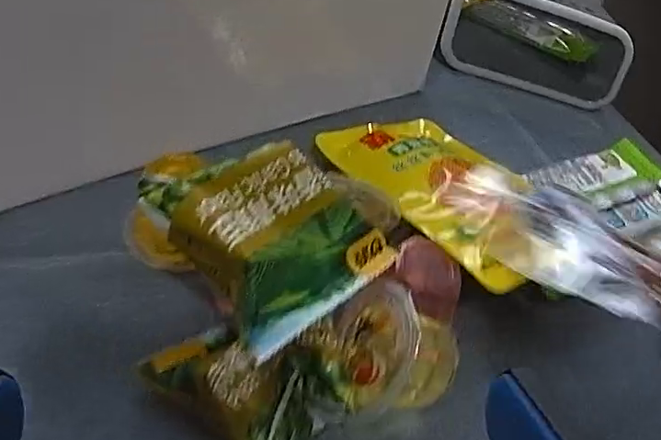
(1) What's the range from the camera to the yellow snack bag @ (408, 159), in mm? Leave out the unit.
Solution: 254
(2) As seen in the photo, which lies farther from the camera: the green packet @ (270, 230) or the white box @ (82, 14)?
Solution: white box
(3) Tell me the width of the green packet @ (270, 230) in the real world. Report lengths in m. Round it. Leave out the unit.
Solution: 0.05
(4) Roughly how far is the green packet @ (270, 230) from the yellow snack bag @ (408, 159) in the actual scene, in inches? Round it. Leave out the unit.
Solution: 4
